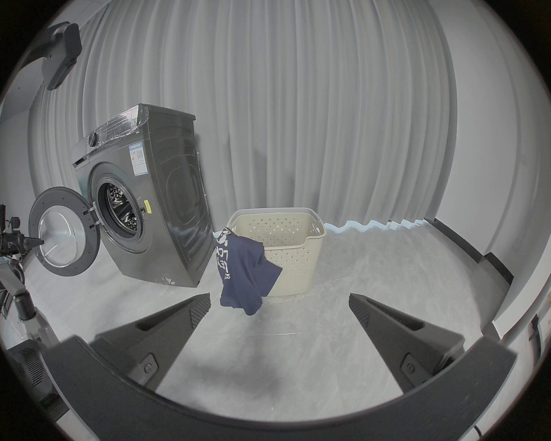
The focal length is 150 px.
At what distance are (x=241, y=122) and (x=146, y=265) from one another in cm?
98.3

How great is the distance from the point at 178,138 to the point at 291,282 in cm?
80.4

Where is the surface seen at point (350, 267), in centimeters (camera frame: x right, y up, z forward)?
(45.1, -28.6, 82.1)

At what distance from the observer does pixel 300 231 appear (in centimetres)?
76.7

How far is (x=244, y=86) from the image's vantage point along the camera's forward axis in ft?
2.344

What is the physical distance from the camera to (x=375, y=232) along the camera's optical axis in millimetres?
1139

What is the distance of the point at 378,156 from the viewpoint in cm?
90.2

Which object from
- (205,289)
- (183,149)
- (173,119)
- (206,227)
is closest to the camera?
(173,119)

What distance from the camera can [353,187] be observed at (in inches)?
40.03

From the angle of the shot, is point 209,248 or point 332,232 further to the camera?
point 332,232

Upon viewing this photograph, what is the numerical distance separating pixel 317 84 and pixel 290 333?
1310mm

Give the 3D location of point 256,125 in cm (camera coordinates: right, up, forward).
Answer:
(-12.1, 59.2, 84.0)

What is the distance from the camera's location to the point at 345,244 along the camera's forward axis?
1016mm

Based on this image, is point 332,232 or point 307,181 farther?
point 332,232

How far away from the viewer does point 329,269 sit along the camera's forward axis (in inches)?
32.07

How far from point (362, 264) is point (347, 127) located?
2.901 ft

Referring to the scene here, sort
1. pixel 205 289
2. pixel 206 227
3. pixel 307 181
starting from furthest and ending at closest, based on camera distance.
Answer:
pixel 307 181
pixel 206 227
pixel 205 289

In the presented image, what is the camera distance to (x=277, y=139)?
0.865 metres

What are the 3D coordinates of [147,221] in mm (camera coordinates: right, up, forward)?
(-514, -6, 482)

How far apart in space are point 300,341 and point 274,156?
98.2cm

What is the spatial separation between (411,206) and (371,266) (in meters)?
0.874

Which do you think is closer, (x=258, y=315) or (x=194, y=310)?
(x=194, y=310)

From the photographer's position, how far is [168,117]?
1.425 ft
